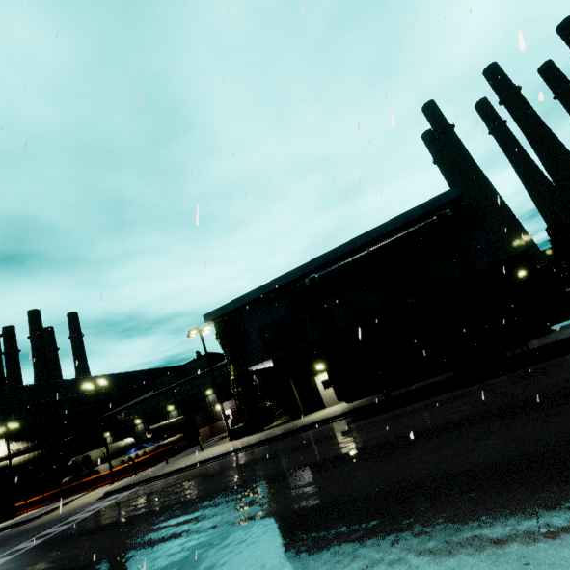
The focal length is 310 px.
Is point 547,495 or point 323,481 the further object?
point 323,481

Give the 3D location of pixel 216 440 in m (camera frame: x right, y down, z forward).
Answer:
(-7.50, 17.24, 33.71)

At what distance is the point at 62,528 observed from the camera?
17.6 meters

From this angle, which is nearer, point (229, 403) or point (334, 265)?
point (334, 265)

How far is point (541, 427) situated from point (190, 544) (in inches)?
357

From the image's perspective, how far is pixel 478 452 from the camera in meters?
6.73

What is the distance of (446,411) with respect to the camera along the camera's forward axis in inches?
431

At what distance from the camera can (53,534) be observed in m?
16.6

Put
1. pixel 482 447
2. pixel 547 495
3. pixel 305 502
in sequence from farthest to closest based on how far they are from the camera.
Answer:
pixel 305 502, pixel 482 447, pixel 547 495

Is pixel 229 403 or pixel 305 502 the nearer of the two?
pixel 305 502

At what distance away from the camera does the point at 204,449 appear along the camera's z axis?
93.3 ft

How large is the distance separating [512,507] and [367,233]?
19453 mm

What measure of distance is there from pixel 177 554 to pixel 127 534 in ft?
16.8

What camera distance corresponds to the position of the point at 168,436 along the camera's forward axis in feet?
128

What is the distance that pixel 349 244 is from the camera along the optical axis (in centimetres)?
2288

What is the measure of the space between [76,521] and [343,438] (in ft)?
56.4

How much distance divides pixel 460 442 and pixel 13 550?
23.7 m

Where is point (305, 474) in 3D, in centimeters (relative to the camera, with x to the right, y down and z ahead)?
(69, 632, 1007)

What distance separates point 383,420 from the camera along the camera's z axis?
43.9 feet

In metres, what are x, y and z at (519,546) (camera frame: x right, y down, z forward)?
(2.98, 3.33, 3.76)

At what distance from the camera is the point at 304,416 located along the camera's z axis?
2308cm

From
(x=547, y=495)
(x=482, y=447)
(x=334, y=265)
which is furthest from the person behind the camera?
(x=334, y=265)

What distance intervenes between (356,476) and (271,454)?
27.3ft
